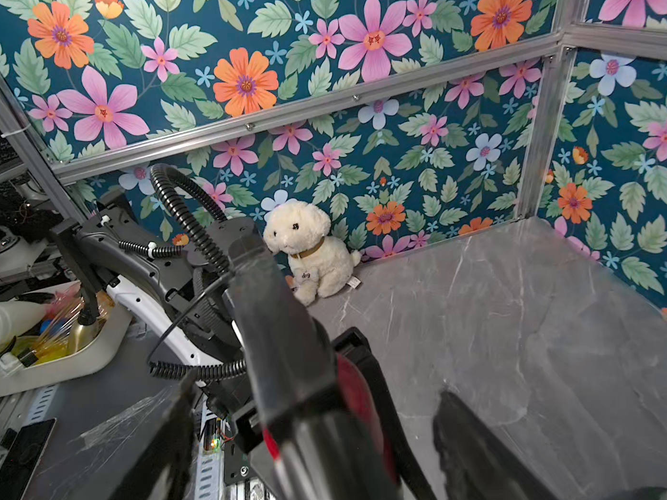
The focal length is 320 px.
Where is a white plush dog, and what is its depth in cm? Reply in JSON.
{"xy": [306, 246], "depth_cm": 70.3}
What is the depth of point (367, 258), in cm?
87.1
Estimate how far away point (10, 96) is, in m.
0.533
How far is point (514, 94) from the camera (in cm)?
69.7
